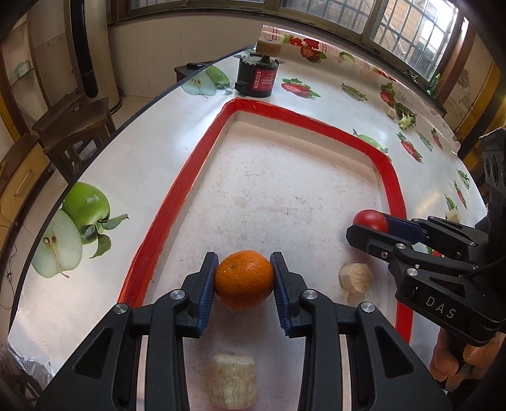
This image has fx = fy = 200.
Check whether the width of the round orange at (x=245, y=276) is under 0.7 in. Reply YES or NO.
NO.
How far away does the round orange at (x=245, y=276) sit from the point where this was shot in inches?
I'd estimate 3.8 in.
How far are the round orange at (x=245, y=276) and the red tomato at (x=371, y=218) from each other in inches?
Somewhere around 4.4 in.
